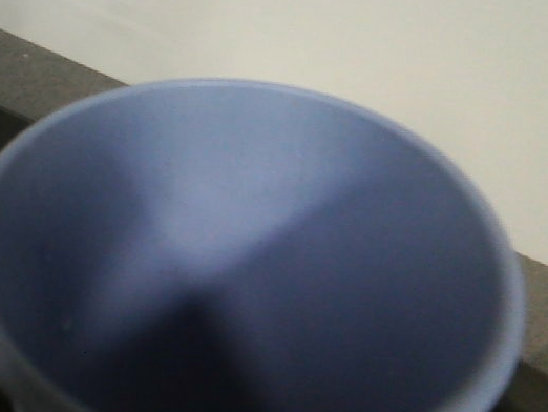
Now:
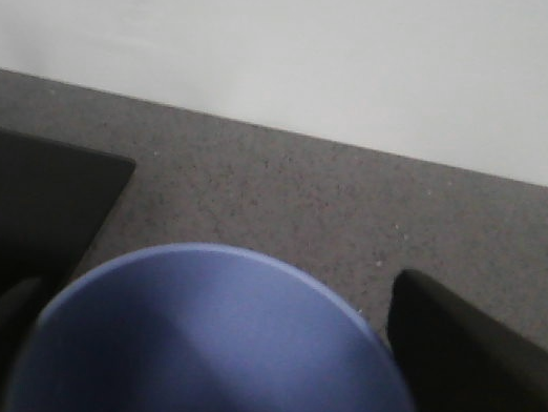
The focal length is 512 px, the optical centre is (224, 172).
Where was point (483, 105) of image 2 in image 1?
[449, 154]
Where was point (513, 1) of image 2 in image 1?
[501, 65]
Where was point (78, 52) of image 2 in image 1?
[59, 18]
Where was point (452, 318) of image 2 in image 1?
on the gripper
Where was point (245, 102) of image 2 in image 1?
hidden
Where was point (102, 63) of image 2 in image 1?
[83, 35]
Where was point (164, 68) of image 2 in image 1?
[148, 54]
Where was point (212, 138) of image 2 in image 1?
hidden
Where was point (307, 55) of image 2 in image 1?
[295, 72]
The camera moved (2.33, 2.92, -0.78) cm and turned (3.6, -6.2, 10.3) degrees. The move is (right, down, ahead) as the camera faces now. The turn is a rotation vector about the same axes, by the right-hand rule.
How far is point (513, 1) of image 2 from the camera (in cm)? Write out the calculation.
In image 1: (501, 65)
Lens distortion: small
Without the rotation = (501, 65) rotated by (-3.6, 6.2, -10.3) degrees = (550, 37)
Parallax in x = 550 - 513 = 37 px
Pixels from centre = 550 - 224 = 326 px
Depth = (focal length * move right - pixels from centre * move ahead) / parallax = (512 * 2.33 - 326 * (-0.78)) / 37 = (1192.96 - (-254.28)) / 37 = 1447.24 / 37 = 39.1 cm
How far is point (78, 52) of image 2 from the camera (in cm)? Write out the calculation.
In image 1: (59, 18)
Lens distortion: small
Without the rotation = (59, 18) rotated by (-3.6, 6.2, -10.3) degrees = (99, 82)
Parallax in y = 82 - 52 = 30 px
Pixels from centre = 82 - 172 = -90 px
Depth = (focal length * move down - pixels from centre * move ahead) / parallax = (512 * 2.92 - (-90) * (-0.78)) / 30 = (1495.04 - 70.2) / 30 = 1424.84 / 30 = 47.5 cm
